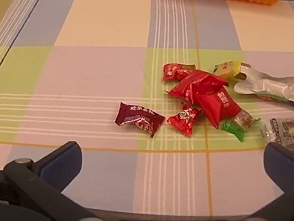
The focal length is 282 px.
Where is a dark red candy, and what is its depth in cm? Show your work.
Position in the image: (138, 118)
Edge pixels: (118, 111), (160, 126)
Size in pixels = √((160 − 118)² + (126 − 111)²) = 45 px
Physical size ≈ 5.0 cm
Depth = focal length × physical size / size in pixels = 282 × 5.0 / 45 = 31.3 cm
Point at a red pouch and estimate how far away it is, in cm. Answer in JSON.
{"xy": [211, 97], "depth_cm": 31.3}
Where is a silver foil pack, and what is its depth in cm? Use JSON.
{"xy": [275, 87], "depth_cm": 35.0}
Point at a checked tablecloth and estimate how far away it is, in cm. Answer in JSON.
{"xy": [105, 25], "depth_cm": 44.5}
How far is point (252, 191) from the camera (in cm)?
26.8
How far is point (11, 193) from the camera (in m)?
0.08
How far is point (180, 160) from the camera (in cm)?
29.1
